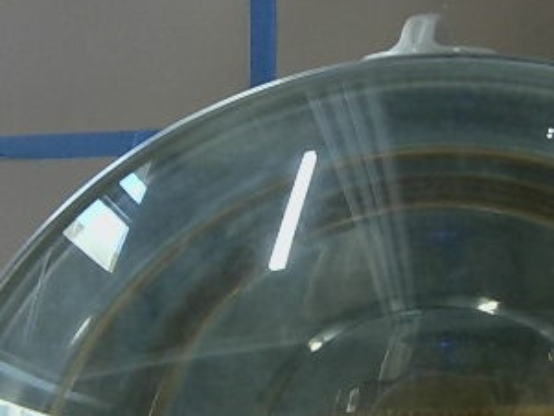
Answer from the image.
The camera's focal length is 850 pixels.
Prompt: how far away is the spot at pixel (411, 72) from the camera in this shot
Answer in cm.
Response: 18.7 centimetres

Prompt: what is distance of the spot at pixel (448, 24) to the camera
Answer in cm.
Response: 31.6 centimetres

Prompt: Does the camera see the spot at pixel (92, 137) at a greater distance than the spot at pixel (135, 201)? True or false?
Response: True

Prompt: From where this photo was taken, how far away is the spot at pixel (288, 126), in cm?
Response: 19.8 centimetres

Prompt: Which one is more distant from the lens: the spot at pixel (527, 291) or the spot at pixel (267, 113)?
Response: The spot at pixel (527, 291)

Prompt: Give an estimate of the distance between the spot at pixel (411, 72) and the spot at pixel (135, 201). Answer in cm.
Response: 7.0 centimetres

